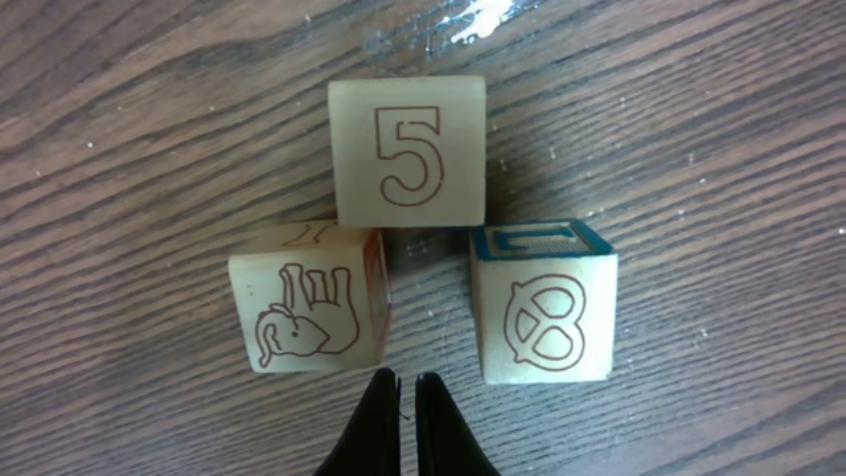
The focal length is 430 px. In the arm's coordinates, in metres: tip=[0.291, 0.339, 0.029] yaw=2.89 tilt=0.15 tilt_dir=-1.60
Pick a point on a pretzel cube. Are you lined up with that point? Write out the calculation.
Pretzel cube: at (545, 315)
Spot straight below the gripper: (423, 322)
Gap right in the picture ≈ 0.027 m
Gap up in the picture ≈ 0.018 m
Picture right, in the arm's axes = (cos(yaw), sin(yaw)) = (cos(2.89), sin(2.89)) = (-0.969, 0.249)
Picture up, in the arm's axes = (-sin(yaw), cos(yaw)) = (-0.249, -0.969)
Move = gap right * picture right + gap up * picture up = 0.027 * (-0.969, 0.249) + 0.018 * (-0.249, -0.969) = (-0.031, -0.011) m
New position = tip + move = (0.291, 0.339) + (-0.031, -0.011) = (0.260, 0.328) m
Distance to move = sqrt((-0.031)^2 + (-0.011)^2) = 0.033 m
Lined up (within 0.02 m)? 0.033 >= 0.02, so no
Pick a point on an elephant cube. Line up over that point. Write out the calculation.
Elephant cube: at (307, 317)
Spot straight below the gripper: (423, 322)
Gap right in the picture ≈ -0.025 m
Gap up in the picture ≈ 0.015 m
Picture right, in the arm's axes = (cos(yaw), sin(yaw)) = (cos(2.89), sin(2.89)) = (-0.969, 0.249)
Picture up, in the arm's axes = (-sin(yaw), cos(yaw)) = (-0.249, -0.969)
Move = gap right * picture right + gap up * picture up = -0.025 * (-0.969, 0.249) + 0.015 * (-0.249, -0.969) = (0.020, -0.021) m
New position = tip + move = (0.291, 0.339) + (0.020, -0.021) = (0.311, 0.318) m
Distance to move = sqrt(0.020^2 + (-0.021)^2) = 0.029 m
Lined up already (within 0.02 m)? 0.029 >= 0.02, so no
